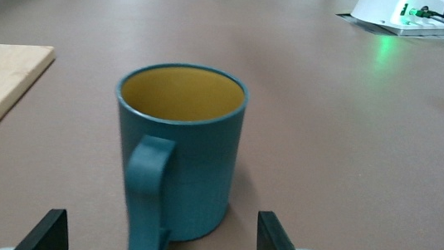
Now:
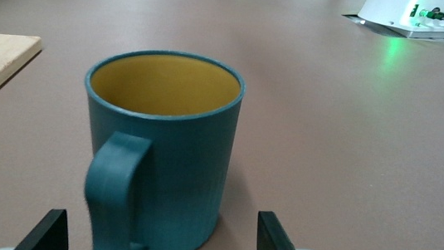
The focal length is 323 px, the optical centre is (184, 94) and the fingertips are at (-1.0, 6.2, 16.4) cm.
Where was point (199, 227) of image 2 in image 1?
[212, 214]
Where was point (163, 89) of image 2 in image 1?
[178, 95]
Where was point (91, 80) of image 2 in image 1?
[121, 92]
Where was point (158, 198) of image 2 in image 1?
[180, 189]
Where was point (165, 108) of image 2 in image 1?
[179, 112]
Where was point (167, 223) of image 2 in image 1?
[186, 210]
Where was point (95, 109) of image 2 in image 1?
[126, 116]
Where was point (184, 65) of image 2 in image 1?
[196, 75]
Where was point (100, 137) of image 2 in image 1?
[131, 139]
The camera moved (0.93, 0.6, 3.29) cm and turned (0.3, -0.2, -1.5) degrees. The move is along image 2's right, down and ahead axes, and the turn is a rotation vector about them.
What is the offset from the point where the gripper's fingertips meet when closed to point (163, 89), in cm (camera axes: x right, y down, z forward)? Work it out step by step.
Same point in image 1: (178, 95)
Lens distortion: small
Corrected for the turn = (178, 95) rotated by (-0.3, 0.2, 1.5) degrees = (179, 97)
Shift in x = 179 − 163 = 16 px
Pixels from centre = 179 − 184 = -5 px
Depth = (focal length × move right − pixels from centre × move ahead) / shift = (323 × 0.93 − (-5) × 3.29) / 16 = (300.39 − (-16.45)) / 16 = 316.84 / 16 = 19.8 cm
Right of the camera = (x − centre x) × depth / focal length = (163 − 184) × 19.8 / 323 = -1.3 cm
Down from the camera = (y − centre y) × depth / focal length = (89 − 94) × 19.8 / 323 = -0.3 cm
From the fingertips = (right, down, depth) − fingertips = (-1.3, -0.3, 19.8) − (-1.0, 6.2, 16.4) = (-0.3, -6.5, 3.4) cm
Is that point where the fingertips would close? no
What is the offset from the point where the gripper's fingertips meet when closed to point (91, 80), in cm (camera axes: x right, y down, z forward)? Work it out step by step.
Same point in image 1: (121, 92)
Lens distortion: small
Corrected for the turn = (121, 92) rotated by (-0.3, 0.2, 1.5) degrees = (122, 92)
Shift in x = 122 − 91 = 31 px
Pixels from centre = 122 − 184 = -62 px
Depth = (focal length × move right − pixels from centre × move ahead) / shift = (323 × 0.93 − (-62) × 3.29) / 31 = (300.39 − (-203.98)) / 31 = 504.37 / 31 = 16.3 cm
Right of the camera = (x − centre x) × depth / focal length = (91 − 184) × 16.3 / 323 = -4.7 cm
Down from the camera = (y − centre y) × depth / focal length = (80 − 94) × 16.3 / 323 = -0.7 cm
From the fingertips = (right, down, depth) − fingertips = (-4.7, -0.7, 16.3) − (-1.0, 6.2, 16.4) = (-3.7, -6.9, -0.1) cm
Is that point where the fingertips would close? no
